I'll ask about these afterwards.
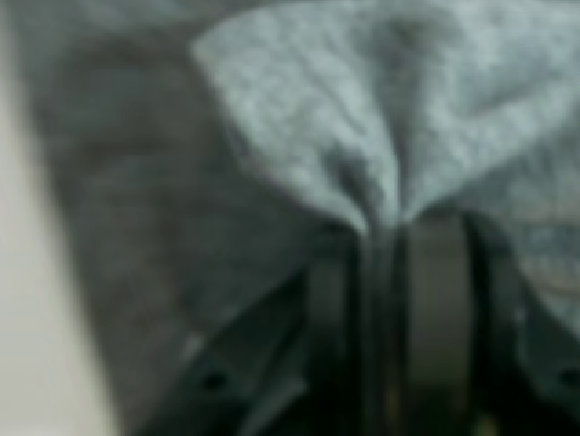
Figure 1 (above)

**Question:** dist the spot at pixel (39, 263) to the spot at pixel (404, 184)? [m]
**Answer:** 0.079 m

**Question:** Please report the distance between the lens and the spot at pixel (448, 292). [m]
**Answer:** 0.095 m

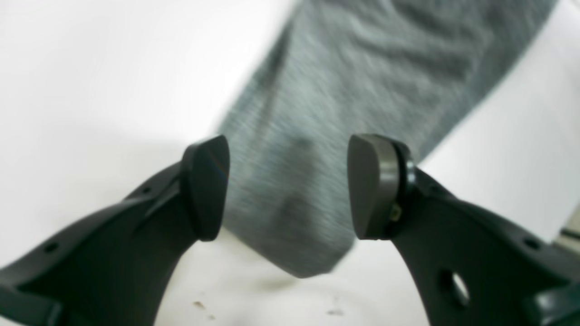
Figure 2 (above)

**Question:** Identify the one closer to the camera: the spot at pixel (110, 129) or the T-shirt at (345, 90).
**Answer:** the T-shirt at (345, 90)

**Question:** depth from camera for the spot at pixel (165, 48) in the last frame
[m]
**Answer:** 0.218 m

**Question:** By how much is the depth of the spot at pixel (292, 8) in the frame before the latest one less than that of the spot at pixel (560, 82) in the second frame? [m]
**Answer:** 0.062 m

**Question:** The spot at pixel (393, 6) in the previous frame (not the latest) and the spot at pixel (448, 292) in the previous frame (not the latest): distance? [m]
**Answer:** 0.055 m

